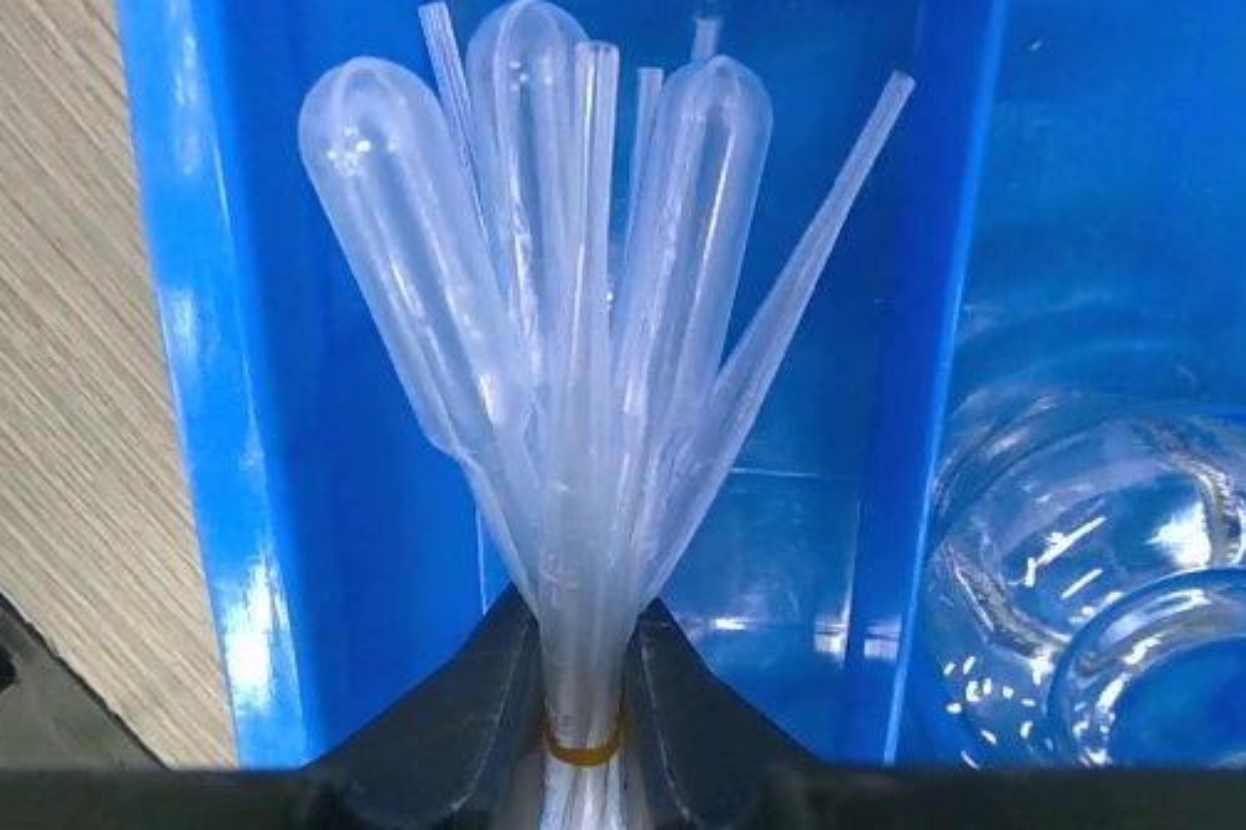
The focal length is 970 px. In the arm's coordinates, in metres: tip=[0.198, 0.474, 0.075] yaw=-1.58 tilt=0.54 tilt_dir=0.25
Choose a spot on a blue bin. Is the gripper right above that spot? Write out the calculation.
Blue bin: pixel (189, 268)
Going straight down, the gripper lands at: (582, 609)
Gap right in the picture ≈ -0.040 m
Gap up in the picture ≈ 0.055 m
Picture right, in the arm's axes = (cos(yaw), sin(yaw)) = (cos(-1.58), sin(-1.58)) = (-0.009, -1.000)
Picture up, in the arm's axes = (-sin(yaw), cos(yaw)) = (1.000, -0.009)
Move = gap right × picture right + gap up × picture up = -0.040 × (-0.009, -1.000) + 0.055 × (1.000, -0.009) = (0.055, 0.040) m
Target = tip + move = (0.198, 0.474) + (0.055, 0.040) = (0.253, 0.514) m
Length of the move = √(0.055² + 0.040²) = 0.068 m
Lined up (within 0.02 m)? 0.068 ≥ 0.02, so no
